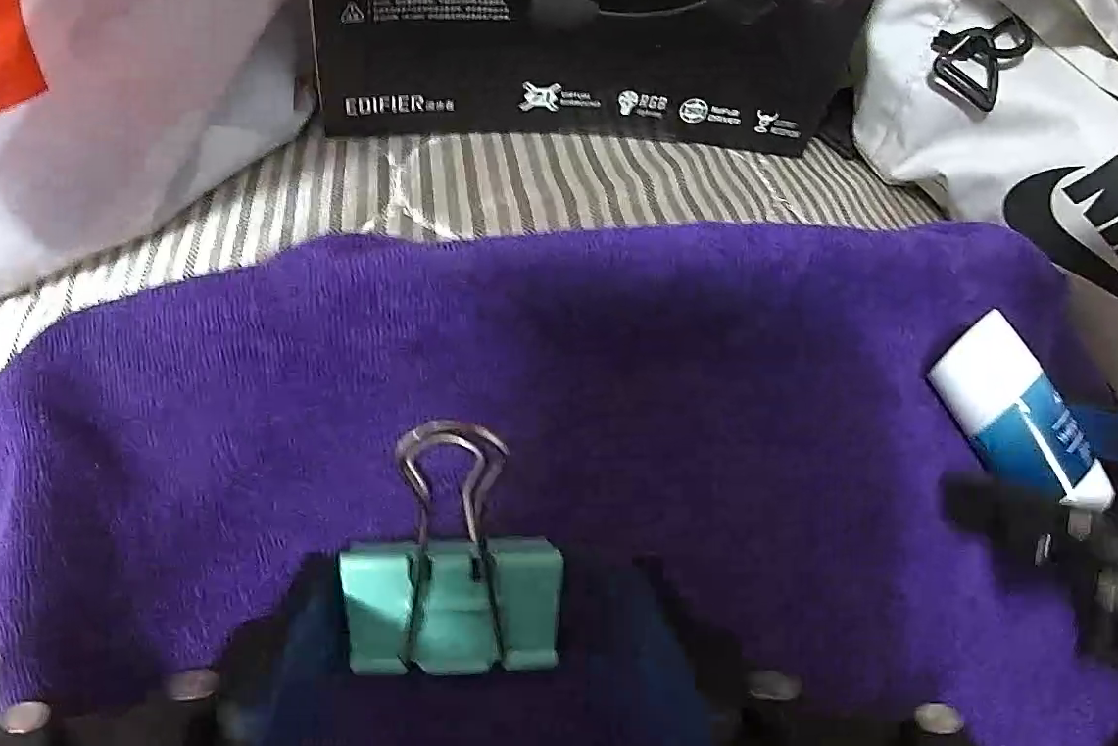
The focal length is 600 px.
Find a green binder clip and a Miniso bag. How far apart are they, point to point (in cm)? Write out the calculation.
Green binder clip: at (466, 607), depth ≈ 10.8 cm
Miniso bag: at (79, 63), depth ≈ 10.1 cm
Offset across the image ≈ 15.1 cm
Depth offset = 10.8 - 10.1 = 0.7 cm
Total distance = √(offset across the image² + depth offset²) = √(15.1² + 0.7²) = 15.1 cm
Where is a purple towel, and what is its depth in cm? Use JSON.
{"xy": [716, 399], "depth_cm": 15.0}
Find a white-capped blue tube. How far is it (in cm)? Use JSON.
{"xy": [989, 381], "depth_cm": 13.2}
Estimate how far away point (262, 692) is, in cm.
7.2
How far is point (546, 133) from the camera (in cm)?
21.5
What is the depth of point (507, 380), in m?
0.143
